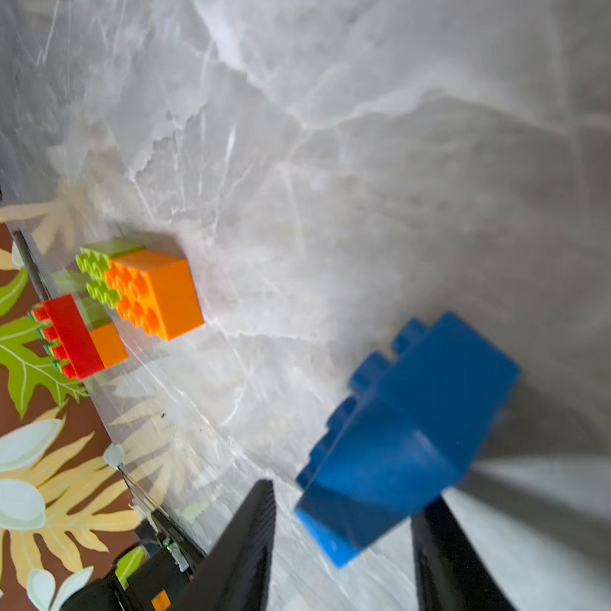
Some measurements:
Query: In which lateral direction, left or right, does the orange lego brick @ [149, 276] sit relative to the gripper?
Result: Left, as far as I can tell.
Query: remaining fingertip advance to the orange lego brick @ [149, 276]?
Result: Still 7.5 centimeters.
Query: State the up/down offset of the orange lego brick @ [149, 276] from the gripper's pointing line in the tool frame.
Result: Move 3.1 centimeters up.
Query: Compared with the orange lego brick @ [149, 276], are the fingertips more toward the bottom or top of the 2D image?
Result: The fingertips are nearer the bottom of the 2D image than the orange lego brick @ [149, 276].
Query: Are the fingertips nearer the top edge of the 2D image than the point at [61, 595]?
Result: Yes.
